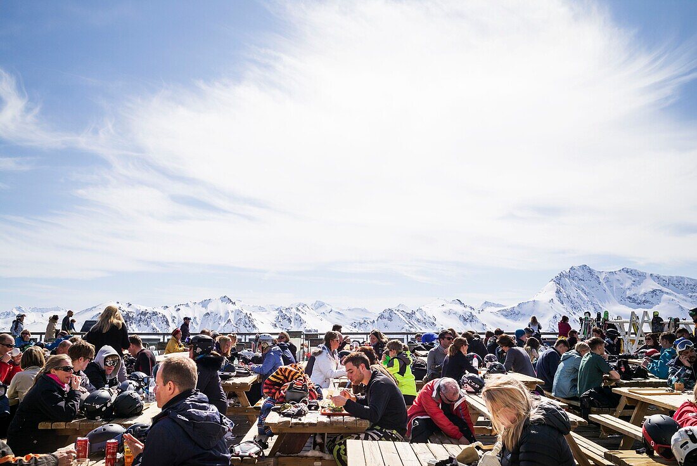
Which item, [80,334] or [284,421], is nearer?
[284,421]

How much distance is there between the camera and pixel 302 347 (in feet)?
55.3

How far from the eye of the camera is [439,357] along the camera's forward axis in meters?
9.91

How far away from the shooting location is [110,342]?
317 inches

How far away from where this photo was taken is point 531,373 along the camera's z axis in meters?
9.91

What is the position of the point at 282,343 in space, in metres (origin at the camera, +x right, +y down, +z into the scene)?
(-1.26, 2.13, 10.29)

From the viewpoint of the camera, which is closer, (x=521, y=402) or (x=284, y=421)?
(x=521, y=402)

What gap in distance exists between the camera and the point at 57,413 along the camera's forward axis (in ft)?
17.2

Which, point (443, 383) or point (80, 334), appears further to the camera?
point (80, 334)

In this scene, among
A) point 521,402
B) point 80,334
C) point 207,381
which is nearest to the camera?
point 521,402

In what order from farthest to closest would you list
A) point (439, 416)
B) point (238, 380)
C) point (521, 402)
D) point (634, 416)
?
point (238, 380)
point (634, 416)
point (439, 416)
point (521, 402)

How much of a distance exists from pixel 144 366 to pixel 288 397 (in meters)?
3.91

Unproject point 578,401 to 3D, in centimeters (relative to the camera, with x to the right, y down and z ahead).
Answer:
(356, 260, 830)

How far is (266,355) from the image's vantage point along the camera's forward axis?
9.01 metres

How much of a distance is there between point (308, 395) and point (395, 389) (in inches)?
48.8

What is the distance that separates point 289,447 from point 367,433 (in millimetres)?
892

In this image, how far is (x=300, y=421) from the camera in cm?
519

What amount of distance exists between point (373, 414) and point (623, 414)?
5.20m

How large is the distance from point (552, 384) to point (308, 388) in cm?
543

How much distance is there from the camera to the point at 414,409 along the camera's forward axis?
5355 mm

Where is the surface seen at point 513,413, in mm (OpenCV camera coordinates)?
(986, 1078, 3197)

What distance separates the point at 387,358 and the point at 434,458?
509 centimetres

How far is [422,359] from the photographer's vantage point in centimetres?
1187
